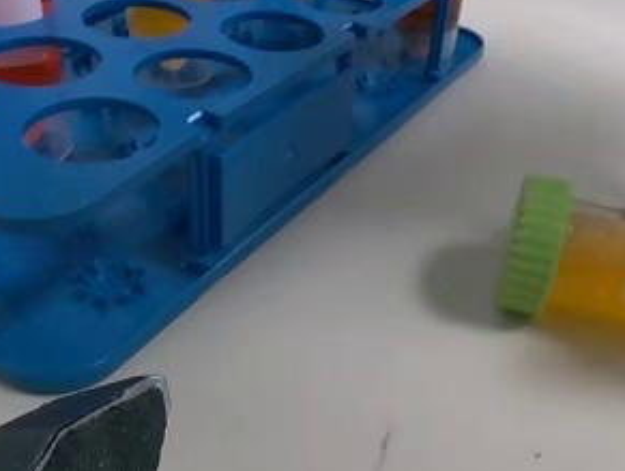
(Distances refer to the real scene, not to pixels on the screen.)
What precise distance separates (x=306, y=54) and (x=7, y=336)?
10.1cm

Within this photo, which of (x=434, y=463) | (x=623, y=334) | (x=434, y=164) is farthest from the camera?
(x=434, y=164)

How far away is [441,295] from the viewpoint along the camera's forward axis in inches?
8.62

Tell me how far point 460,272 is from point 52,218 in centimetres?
11.0

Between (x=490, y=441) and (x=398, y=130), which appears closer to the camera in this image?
(x=490, y=441)

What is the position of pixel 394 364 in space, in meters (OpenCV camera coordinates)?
(0.019, 0.030, 0.195)

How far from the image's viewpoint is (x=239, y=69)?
220mm

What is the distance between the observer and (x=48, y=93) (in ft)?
0.65

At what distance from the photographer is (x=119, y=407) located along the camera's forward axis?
8.7 cm

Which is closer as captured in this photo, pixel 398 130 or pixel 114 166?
pixel 114 166

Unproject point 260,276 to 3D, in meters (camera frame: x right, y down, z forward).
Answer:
(-0.013, 0.011, 0.221)

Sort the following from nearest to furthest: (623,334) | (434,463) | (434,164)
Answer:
(434,463) < (623,334) < (434,164)

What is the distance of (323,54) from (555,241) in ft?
0.26

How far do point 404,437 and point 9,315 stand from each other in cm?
9.3

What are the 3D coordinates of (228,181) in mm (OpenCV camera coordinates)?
(-20, -12, 208)

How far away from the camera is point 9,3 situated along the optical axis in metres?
0.22

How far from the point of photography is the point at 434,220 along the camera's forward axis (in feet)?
0.82

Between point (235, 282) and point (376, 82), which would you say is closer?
point (235, 282)

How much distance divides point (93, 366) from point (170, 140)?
0.05m

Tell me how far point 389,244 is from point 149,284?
0.07 m

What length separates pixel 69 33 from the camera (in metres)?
0.23

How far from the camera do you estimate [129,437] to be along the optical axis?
0.291 feet

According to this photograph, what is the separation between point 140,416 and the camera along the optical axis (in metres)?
0.09
